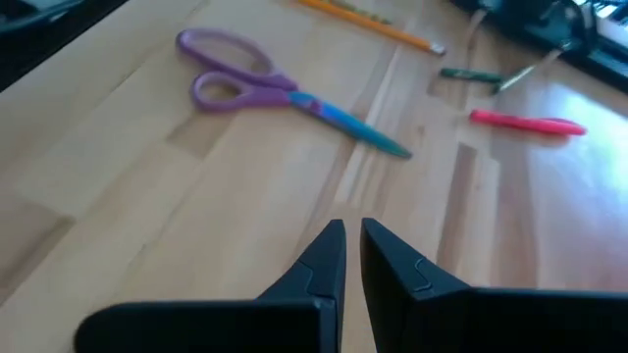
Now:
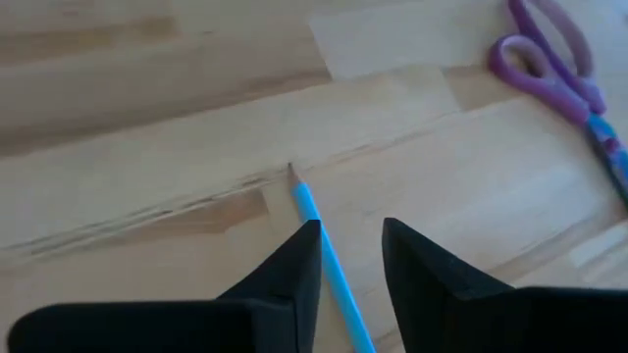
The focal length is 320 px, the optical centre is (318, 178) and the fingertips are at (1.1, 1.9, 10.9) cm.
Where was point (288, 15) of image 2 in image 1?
out of view
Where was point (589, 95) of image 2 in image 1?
[278, 83]
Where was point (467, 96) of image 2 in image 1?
[197, 145]
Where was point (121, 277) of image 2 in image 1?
out of view
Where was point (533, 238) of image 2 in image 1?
[308, 204]
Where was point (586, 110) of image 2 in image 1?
[284, 93]
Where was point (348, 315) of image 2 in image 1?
out of view
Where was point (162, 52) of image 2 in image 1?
out of view
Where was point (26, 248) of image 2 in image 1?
out of view
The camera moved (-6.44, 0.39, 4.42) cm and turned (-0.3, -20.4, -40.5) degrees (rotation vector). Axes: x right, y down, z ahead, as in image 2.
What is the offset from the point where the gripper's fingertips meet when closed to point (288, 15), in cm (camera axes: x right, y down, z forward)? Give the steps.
Same point in image 1: out of view, so can't triangulate
Estimated depth ≈ 18.2 cm
Right of the camera = (x - centre x) × depth / focal length = (288 - 318) × 18.2 / 320 = -1.7 cm
Down from the camera = (y - centre y) × depth / focal length = (15 - 178) × 18.2 / 320 = -9.3 cm
From the fingertips = (right, down, depth) - fingertips = (-1.7, -9.3, 18.2) - (1.1, 1.9, 10.9) = (-2.8, -11.2, 7.3) cm
Would closing now pinch that exact spot? no
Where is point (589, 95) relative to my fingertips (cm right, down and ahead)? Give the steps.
Same point in image 1: (278, 83)
Lens distortion: small
Corrected for the turn = (278, 83) rotated by (0.3, 20.4, 40.5) degrees = (461, 113)
Shift in x = 461 - 589 = -128 px
Pixels from centre = 461 - 318 = 143 px
Depth = (focal length × move right - pixels from centre × move ahead) / shift = (320 × (-6.44) - 143 × 4.42) / (-128) = (-2060.8 - 632.06) / (-128) = -2692.86 / (-128) = 21.0 cm
Right of the camera ≈ 18.0 cm
Down from the camera ≈ -5.5 cm
From the fingertips = (right, down, depth) - fingertips = (18.0, -5.5, 21.0) - (1.1, 1.9, 10.9) = (16.9, -7.4, 10.1) cm
Would closing now pinch that exact spot? no
